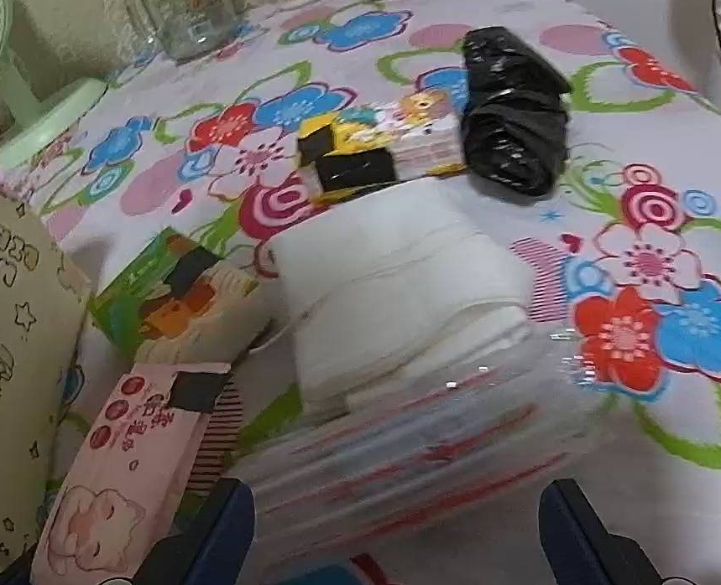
1. Is the spot at column 406, row 66 more in the foreground than the spot at column 48, row 150? Answer yes or no.
yes
2. So how far is the spot at column 48, row 150 from the spot at column 43, row 427, in mm?
approx 412 millimeters
3. Tell me which of the spot at column 43, row 427 and the spot at column 218, row 73 is more distant from the lens.
Farther: the spot at column 218, row 73
